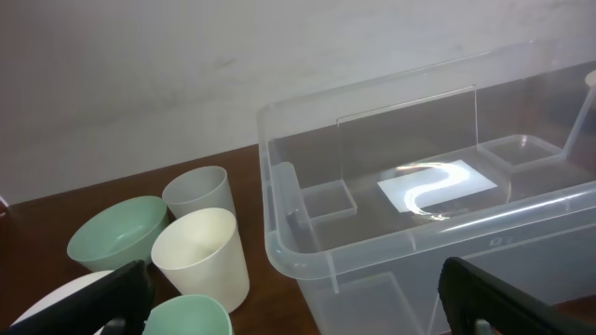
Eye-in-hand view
Without touching the camera, which way should the container at column 429, row 161 be moved sideways so that it's centred horizontally in the frame? Format: JSON
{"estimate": "left"}
Moving the teal cup at column 113, row 241 horizontally to reach the container at column 429, row 161: right or left? Format: JSON
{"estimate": "right"}
In the image, to move the teal cup at column 113, row 241 to the container at column 429, row 161, is the direction down or up? Format: JSON
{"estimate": "up"}
